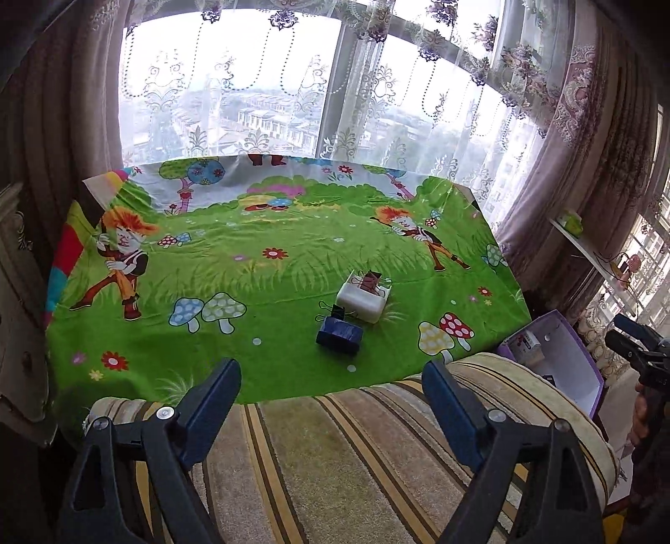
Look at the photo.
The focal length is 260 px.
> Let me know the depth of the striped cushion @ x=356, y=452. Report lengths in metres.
0.151 metres.
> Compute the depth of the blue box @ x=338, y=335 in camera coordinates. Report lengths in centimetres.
28.5 centimetres.
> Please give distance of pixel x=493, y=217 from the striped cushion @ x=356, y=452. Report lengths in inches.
49.4 inches.
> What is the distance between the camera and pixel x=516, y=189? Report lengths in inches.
36.7 inches.
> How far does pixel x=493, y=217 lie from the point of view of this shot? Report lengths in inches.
40.6 inches.
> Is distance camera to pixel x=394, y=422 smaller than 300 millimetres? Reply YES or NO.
YES.
